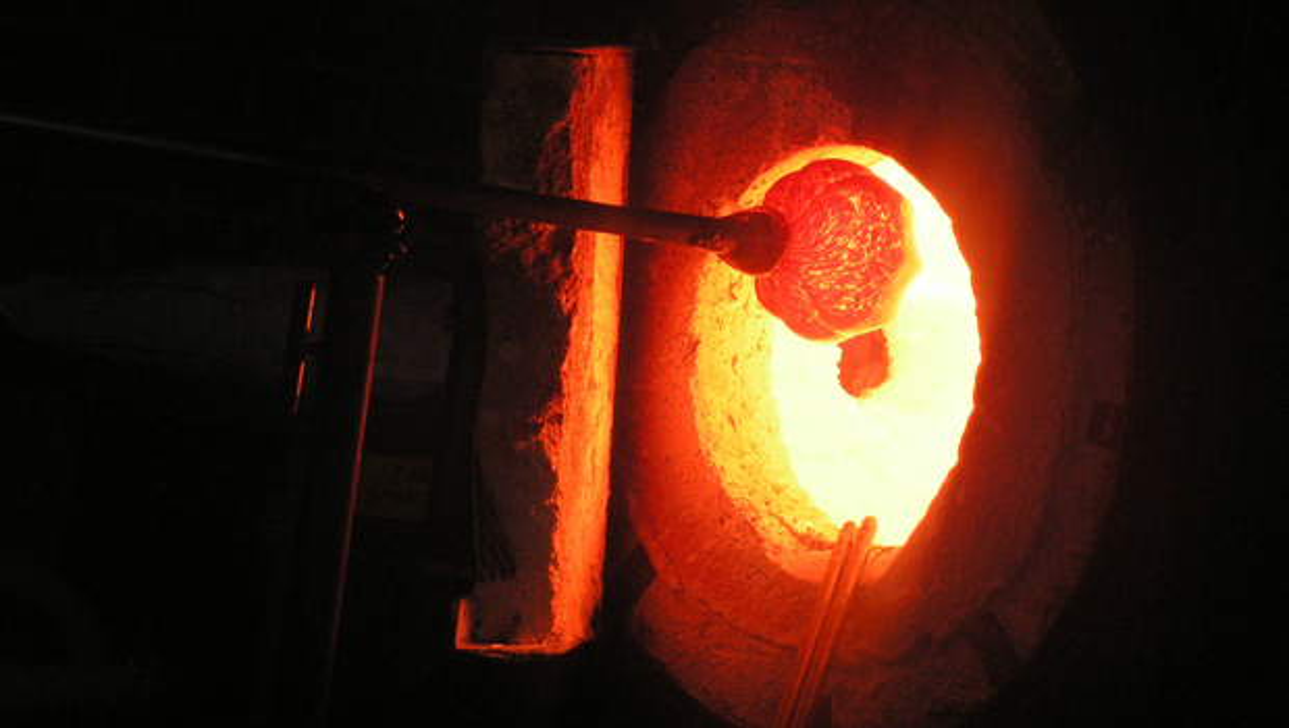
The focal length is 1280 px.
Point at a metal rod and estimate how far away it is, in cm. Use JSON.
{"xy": [630, 223], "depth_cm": 81.7}
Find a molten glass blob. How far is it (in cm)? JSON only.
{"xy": [838, 250], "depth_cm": 88.4}
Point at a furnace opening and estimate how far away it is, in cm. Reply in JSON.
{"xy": [834, 400], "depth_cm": 113.0}
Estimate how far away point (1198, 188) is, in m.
0.67
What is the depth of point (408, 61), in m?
1.34
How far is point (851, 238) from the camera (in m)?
0.88
